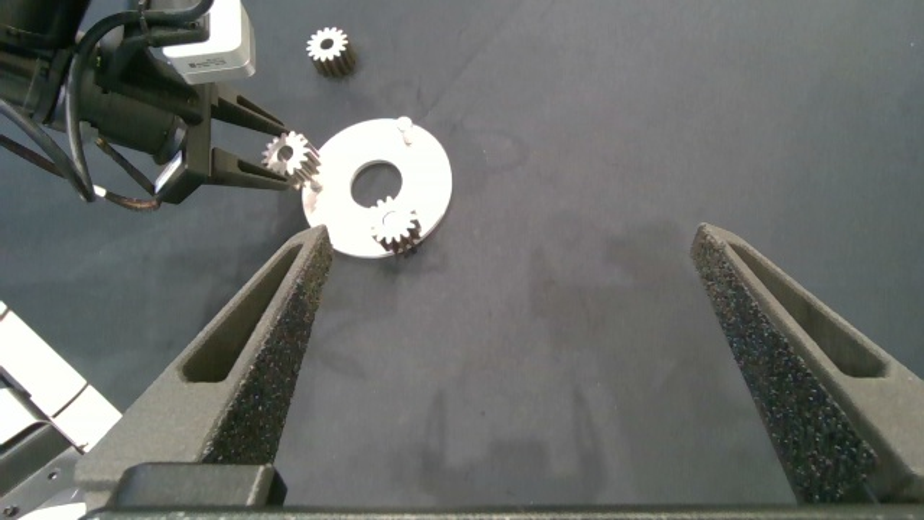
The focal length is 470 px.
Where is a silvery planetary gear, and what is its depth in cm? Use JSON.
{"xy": [290, 156], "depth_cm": 39.2}
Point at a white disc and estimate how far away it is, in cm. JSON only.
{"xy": [367, 145], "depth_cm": 43.6}
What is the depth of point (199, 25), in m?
0.252
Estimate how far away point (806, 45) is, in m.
0.435
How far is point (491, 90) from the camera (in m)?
0.454
